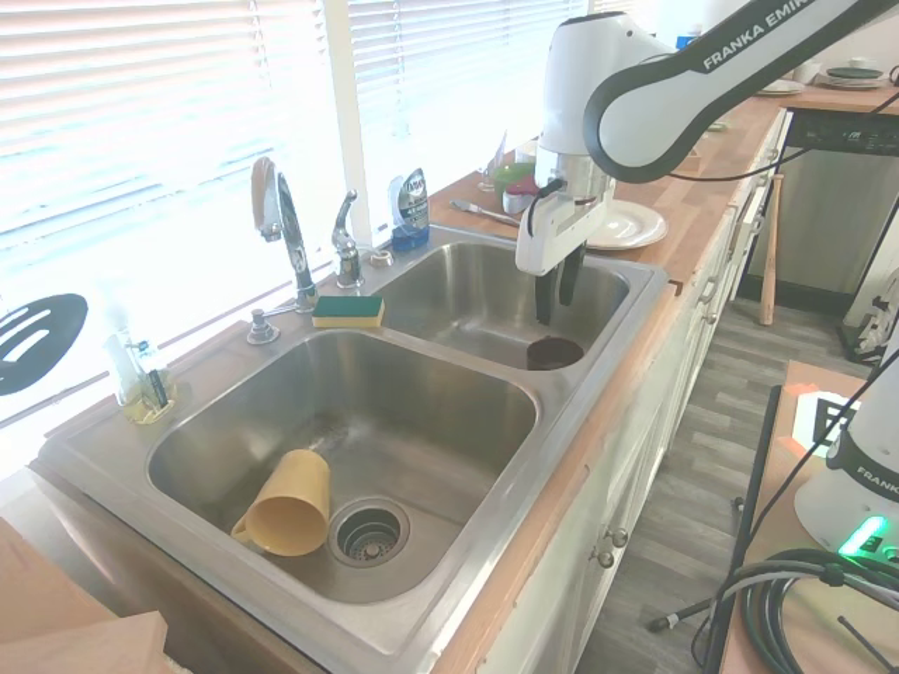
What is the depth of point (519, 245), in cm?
62.9
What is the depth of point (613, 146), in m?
0.498
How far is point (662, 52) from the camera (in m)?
0.545
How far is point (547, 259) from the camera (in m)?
0.631
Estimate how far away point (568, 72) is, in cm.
56.7
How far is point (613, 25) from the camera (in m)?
0.544
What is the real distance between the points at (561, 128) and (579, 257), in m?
0.192
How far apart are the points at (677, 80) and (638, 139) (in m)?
0.053
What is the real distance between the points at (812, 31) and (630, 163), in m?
0.156
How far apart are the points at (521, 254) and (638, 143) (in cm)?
18.4
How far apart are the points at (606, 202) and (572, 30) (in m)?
0.238
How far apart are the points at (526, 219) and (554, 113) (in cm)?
11.5
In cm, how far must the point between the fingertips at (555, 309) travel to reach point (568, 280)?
4.5
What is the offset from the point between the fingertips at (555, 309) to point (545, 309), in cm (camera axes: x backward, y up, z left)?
4.5, -0.2, 2.1
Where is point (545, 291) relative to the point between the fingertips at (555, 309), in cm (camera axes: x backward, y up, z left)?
6.4, 2.0, 2.5
